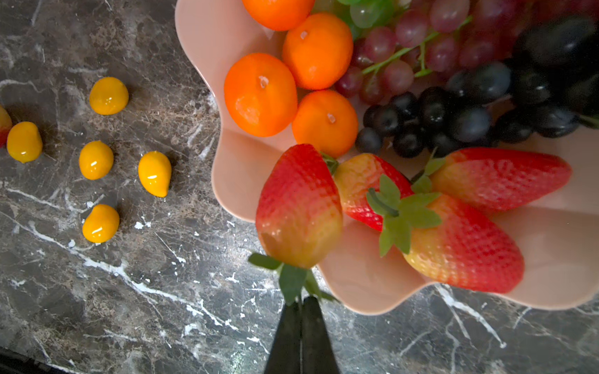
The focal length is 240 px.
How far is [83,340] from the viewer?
30.3cm

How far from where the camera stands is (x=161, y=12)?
0.646 feet

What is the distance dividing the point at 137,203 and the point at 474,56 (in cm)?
29.7

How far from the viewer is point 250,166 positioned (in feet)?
0.49

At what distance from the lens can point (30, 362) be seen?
340 millimetres

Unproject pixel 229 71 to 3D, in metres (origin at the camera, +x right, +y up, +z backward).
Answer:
(-0.040, 0.062, -0.132)

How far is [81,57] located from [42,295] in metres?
0.28

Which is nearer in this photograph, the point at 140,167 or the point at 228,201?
the point at 228,201

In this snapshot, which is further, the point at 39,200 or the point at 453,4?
the point at 39,200

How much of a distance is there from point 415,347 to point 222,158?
21.3cm

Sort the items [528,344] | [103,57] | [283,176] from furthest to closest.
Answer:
[103,57]
[528,344]
[283,176]

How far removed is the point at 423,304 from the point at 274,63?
20.3 cm

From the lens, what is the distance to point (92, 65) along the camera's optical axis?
0.22 metres

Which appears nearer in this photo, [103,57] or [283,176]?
[283,176]

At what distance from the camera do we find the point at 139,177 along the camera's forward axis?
8.36 inches

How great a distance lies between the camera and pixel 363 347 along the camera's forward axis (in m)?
0.21

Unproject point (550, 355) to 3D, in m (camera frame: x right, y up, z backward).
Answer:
(0.189, -0.119, -0.180)

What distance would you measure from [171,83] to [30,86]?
173 mm

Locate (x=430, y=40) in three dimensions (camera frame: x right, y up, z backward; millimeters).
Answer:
(75, 79, -131)

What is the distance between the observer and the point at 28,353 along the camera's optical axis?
1.104 feet

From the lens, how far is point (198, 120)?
0.685 ft

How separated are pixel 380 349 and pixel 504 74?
21.2 cm

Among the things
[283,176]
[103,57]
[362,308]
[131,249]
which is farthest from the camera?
[131,249]
